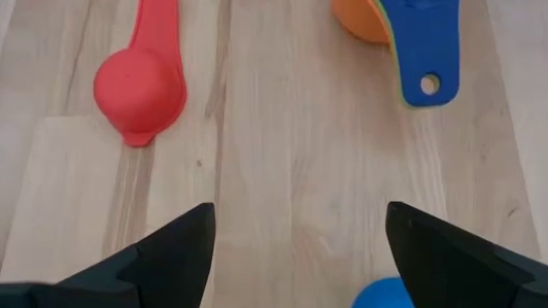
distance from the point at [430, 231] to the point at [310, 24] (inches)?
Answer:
Just about 7.8 inches.
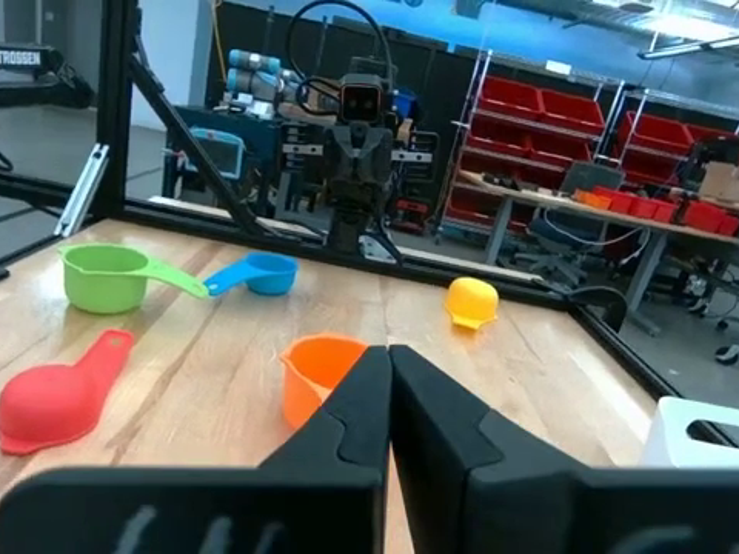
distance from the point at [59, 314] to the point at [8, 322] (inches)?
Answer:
Just about 1.6 inches.
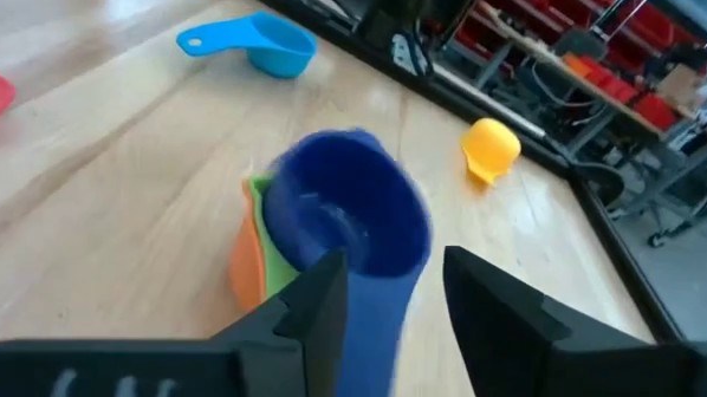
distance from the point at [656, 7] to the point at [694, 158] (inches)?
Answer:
Just about 71.5 inches.
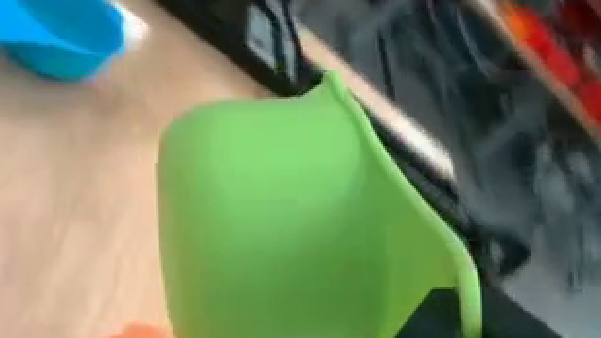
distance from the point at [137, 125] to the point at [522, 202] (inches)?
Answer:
Just about 146.2 inches.
